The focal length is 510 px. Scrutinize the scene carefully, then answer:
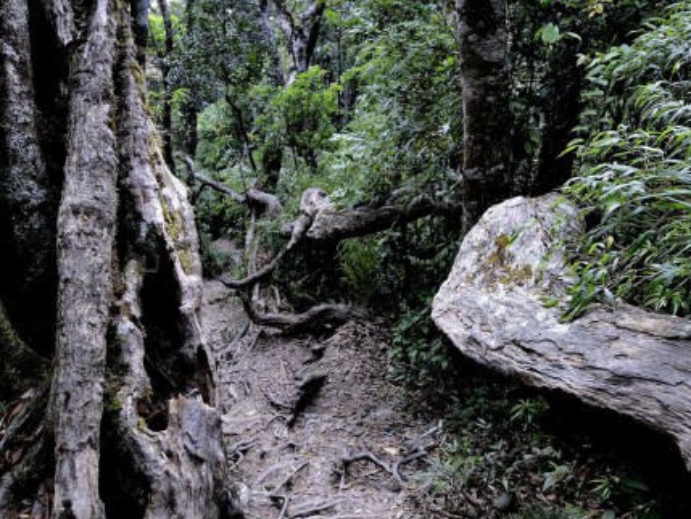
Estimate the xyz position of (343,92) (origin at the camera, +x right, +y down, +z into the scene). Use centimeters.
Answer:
(-2, -414, 1270)

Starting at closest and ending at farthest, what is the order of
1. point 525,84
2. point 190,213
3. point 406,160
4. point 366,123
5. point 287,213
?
point 190,213, point 525,84, point 406,160, point 366,123, point 287,213

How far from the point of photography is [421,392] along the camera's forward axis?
16.2 ft

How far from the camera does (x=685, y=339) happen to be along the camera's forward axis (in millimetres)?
1858

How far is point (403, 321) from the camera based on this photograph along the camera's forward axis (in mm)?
5430

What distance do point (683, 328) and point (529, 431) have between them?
212 centimetres

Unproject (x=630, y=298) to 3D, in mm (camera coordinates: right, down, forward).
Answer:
(1354, 187, 2378)

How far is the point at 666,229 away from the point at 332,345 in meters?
4.24

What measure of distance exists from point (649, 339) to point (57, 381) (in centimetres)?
249

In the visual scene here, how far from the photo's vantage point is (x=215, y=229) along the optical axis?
39.7 ft

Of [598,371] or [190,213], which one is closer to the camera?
[598,371]

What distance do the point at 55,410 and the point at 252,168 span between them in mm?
9986

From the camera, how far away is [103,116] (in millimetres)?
3068

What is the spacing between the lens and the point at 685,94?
9.52 feet

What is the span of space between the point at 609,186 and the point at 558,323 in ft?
2.26

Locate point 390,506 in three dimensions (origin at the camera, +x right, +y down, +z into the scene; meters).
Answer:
(0.35, 1.90, 3.93)

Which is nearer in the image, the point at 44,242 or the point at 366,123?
the point at 44,242

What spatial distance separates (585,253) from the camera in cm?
262

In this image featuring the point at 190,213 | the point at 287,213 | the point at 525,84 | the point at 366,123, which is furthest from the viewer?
the point at 287,213

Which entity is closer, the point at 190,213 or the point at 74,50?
the point at 74,50

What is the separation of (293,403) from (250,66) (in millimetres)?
8056

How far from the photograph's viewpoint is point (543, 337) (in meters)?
2.29

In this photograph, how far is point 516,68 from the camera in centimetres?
476
